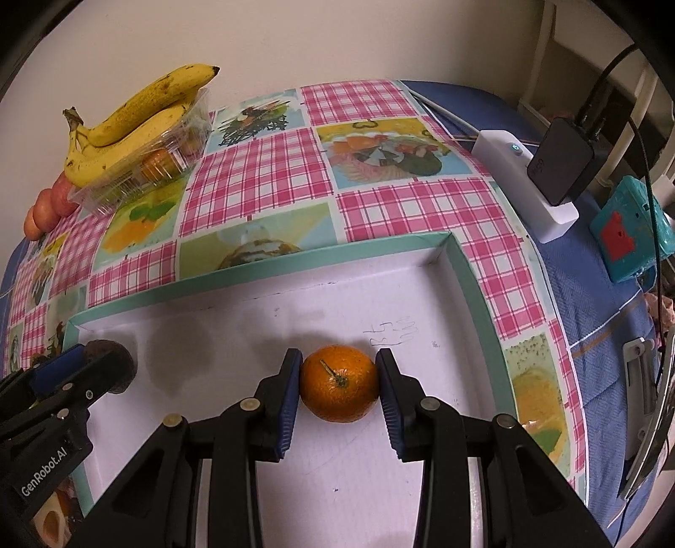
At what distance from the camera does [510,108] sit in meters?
0.251

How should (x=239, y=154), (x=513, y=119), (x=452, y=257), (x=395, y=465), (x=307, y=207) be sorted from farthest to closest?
(x=513, y=119) → (x=239, y=154) → (x=307, y=207) → (x=452, y=257) → (x=395, y=465)

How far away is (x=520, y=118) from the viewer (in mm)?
241

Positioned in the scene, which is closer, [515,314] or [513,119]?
[515,314]

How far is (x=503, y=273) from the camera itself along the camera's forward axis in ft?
0.459

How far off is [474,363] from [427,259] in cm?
6.2

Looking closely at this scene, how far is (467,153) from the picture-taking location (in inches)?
7.33

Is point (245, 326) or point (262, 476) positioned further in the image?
point (245, 326)

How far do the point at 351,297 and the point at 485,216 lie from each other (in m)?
0.110

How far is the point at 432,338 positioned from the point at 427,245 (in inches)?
1.92

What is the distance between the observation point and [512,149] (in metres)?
0.158

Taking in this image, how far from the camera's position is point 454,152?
0.597ft

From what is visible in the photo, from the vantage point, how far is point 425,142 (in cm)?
19.5

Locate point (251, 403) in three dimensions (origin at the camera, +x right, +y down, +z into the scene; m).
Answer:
(-0.026, 0.035, 0.072)

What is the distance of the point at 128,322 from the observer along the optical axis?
0.139 m

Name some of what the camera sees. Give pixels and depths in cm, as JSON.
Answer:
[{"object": "orange", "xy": [338, 389], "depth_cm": 9.1}]

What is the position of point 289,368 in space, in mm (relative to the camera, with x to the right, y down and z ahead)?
(-18, 30, 95)

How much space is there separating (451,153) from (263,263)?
0.177 meters
